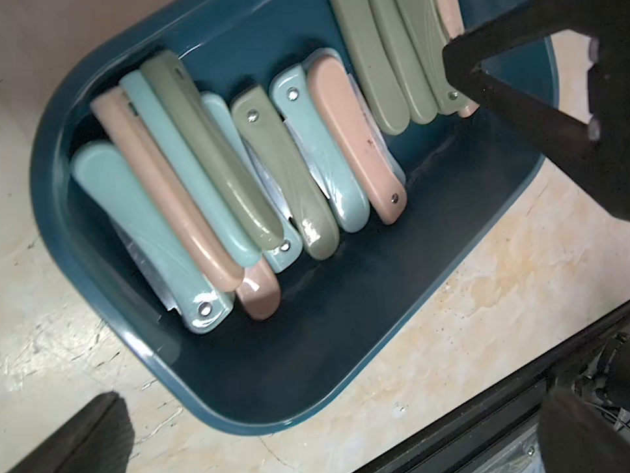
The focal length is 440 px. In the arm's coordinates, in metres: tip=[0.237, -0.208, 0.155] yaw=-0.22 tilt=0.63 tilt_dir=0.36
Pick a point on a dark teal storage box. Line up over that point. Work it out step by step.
Dark teal storage box: at (252, 376)
Spot straight below the gripper: (194, 269)
Error right in the picture ≈ 0.021 m
Error up in the picture ≈ -0.048 m
Picture right, in the arm's axes = (cos(yaw), sin(yaw)) = (cos(-0.22), sin(-0.22)) = (0.976, -0.218)
Picture up, in the arm's axes = (-sin(yaw), cos(yaw)) = (0.218, 0.976)
Move = error right × picture right + error up × picture up = 0.021 × (0.976, -0.218) + (-0.048) × (0.218, 0.976) = (0.010, -0.051) m
Goal = tip + move = (0.237, -0.208) + (0.010, -0.051) = (0.247, -0.259) m
Distance to move = √(0.010² + (-0.051)²) = 0.052 m
Lined up before moving (within 0.02 m)? 0.052 ≥ 0.02, so no
